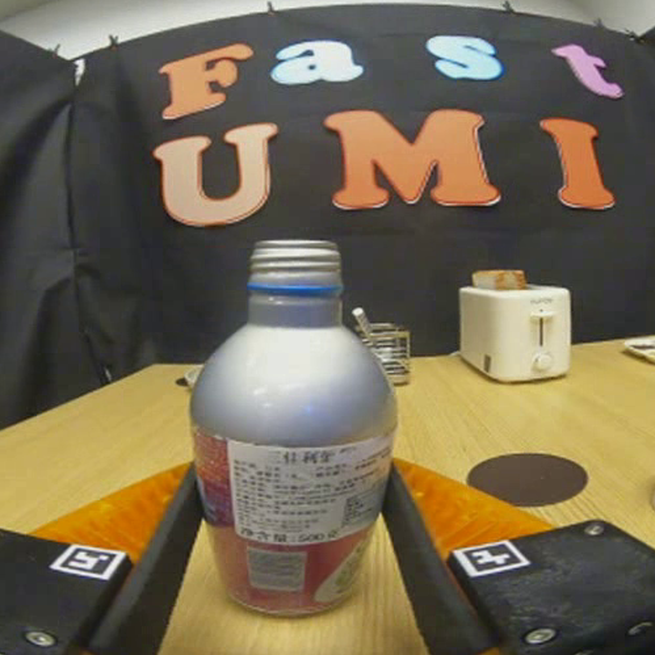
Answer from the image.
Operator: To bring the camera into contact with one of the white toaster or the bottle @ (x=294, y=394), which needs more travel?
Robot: The white toaster
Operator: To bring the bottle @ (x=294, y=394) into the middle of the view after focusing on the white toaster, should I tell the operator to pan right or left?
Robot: Left
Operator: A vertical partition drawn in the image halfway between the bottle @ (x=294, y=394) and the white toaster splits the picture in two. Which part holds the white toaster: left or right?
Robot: Right
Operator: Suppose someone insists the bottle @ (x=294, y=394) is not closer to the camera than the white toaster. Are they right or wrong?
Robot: Wrong
